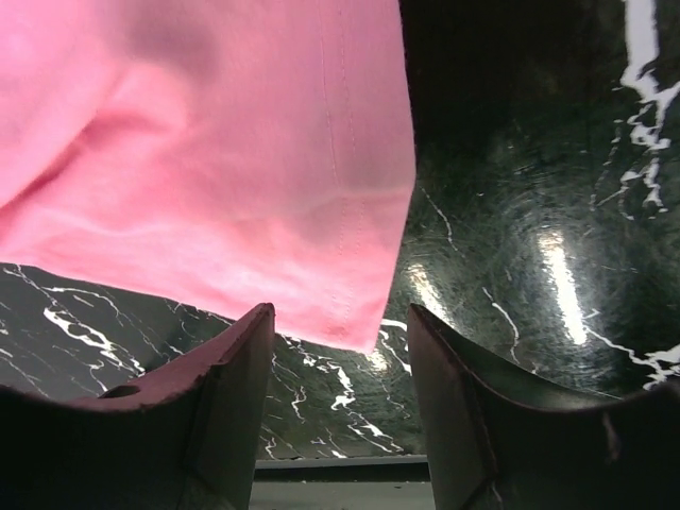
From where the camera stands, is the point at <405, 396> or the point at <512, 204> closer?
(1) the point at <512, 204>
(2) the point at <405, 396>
1
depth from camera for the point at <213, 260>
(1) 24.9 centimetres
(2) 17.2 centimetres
2
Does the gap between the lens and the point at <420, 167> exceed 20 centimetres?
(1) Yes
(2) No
2
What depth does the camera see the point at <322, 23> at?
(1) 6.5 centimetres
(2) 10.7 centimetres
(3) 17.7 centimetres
2
